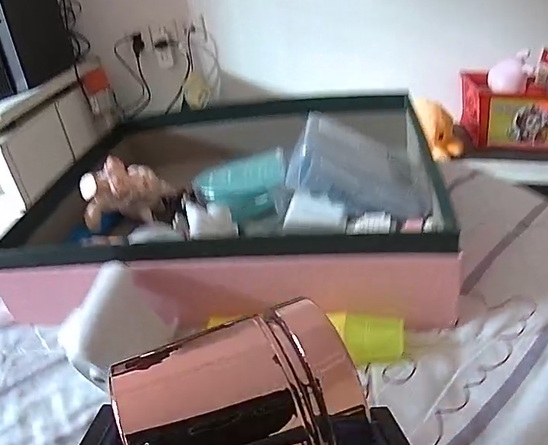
The copper tin at 232,414 sits 91 mm from the camera.
The image puts the point at 513,293 at a depth of 241 mm.
Of the point at 41,279 and the point at 474,126, the shallower in depth is the point at 41,279.
Measured point to point, the copper tin at 232,414 and the point at 130,440 are 22 mm apart.
The point at 272,214 sits deeper in the scene than the point at 172,435, by 242 mm.
In this image, the depth of the point at 130,440 is roughly 84 mm.
In the real scene, the point at 474,126 and the point at 272,214 are separated by 1041 mm, point to point.
In the real scene, the point at 154,314 and the point at 513,293 are separated by 200 mm, point to point.
